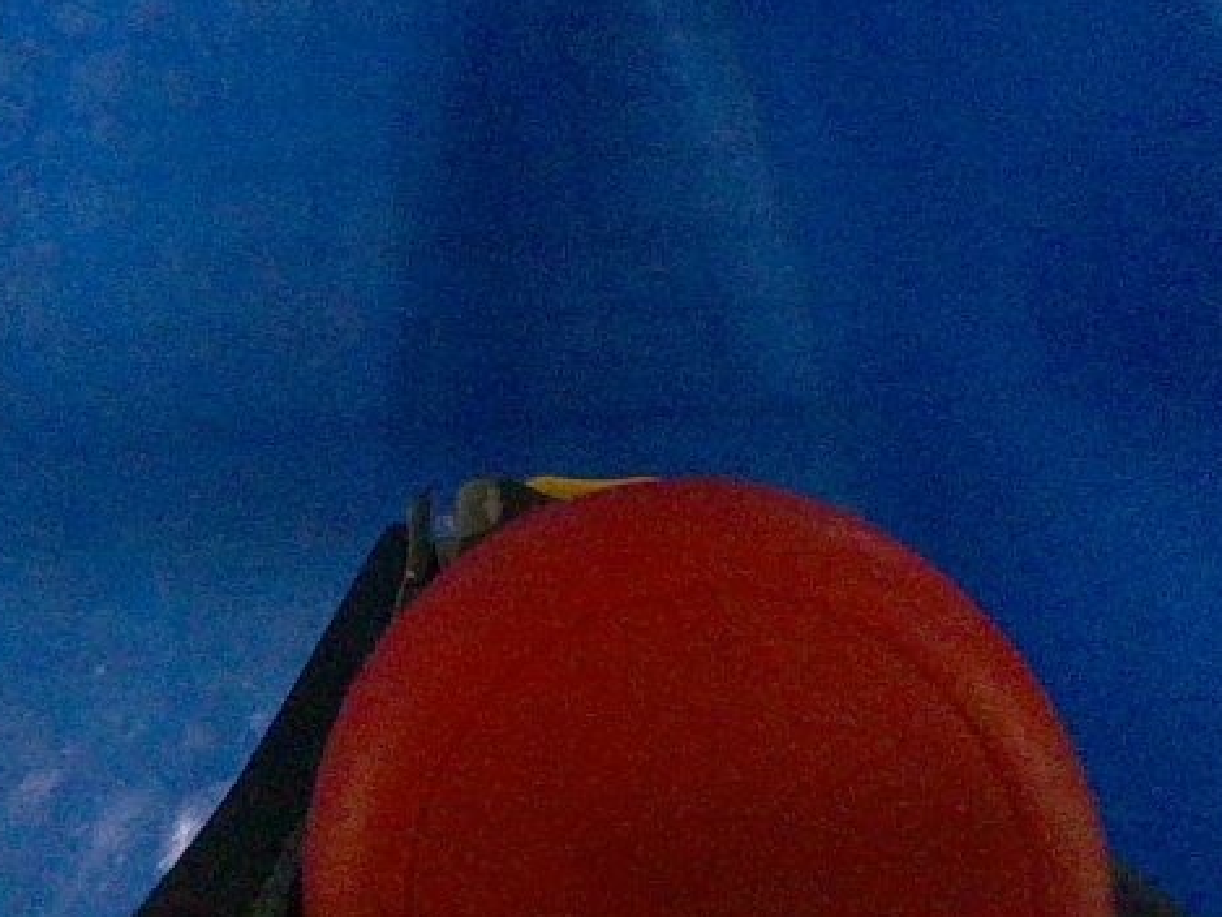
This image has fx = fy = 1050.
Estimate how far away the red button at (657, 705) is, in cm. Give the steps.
Physical size ≈ 4.3 cm
Edges: (345, 705), (1051, 705)
Apparent size = 1051 - 345 = 706 px
Distance = focal length · physical size / apparent size = 1050 · 4.3 / 706 = 6.4 cm
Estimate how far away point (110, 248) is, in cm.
34.2
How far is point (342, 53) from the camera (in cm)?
38.5
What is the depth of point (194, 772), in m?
0.262
